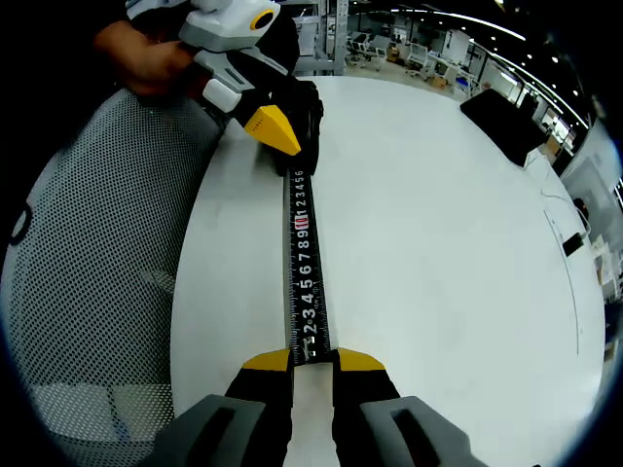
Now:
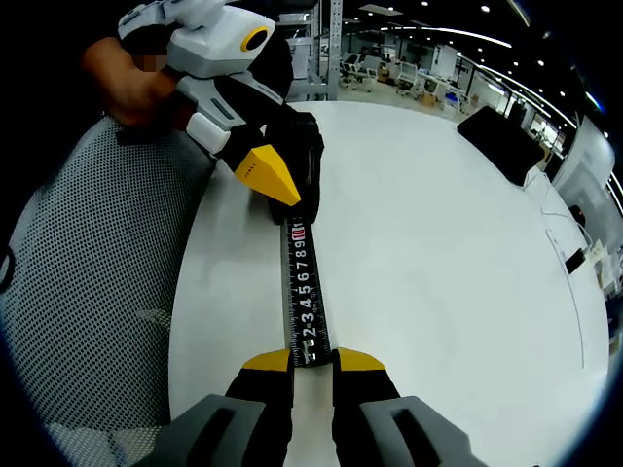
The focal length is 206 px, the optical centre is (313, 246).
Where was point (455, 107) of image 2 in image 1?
[465, 91]
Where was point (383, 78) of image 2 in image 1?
[392, 58]
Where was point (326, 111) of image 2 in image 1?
[330, 84]
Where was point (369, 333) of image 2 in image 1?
[363, 275]
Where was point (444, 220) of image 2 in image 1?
[439, 184]
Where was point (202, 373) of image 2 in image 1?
[205, 312]
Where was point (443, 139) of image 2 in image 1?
[446, 117]
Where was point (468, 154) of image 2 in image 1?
[470, 131]
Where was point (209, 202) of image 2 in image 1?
[218, 162]
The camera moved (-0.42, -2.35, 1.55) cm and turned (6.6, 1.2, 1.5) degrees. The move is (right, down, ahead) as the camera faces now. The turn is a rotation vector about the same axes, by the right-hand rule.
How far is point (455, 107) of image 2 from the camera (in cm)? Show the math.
Match in image 1: (465, 91)
Lens distortion: too large to triangulate
Depth ≈ 285.2 cm
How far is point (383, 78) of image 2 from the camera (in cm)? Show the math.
Match in image 1: (392, 58)
Lens distortion: too large to triangulate
Depth ≈ 304.6 cm
